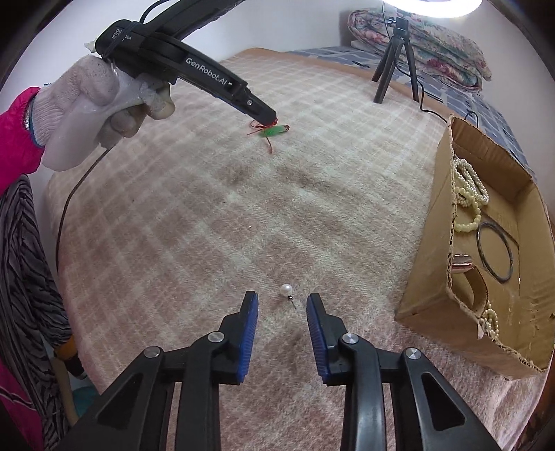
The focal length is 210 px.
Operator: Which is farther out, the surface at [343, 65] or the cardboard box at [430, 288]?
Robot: surface at [343, 65]
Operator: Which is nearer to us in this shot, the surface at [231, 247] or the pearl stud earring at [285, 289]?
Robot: pearl stud earring at [285, 289]
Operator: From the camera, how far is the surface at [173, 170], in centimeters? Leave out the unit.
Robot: 20.9
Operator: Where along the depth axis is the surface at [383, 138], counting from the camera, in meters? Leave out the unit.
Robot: 0.225
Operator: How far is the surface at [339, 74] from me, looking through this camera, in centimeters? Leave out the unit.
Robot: 35.8
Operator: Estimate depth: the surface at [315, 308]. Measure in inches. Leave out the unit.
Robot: 4.0
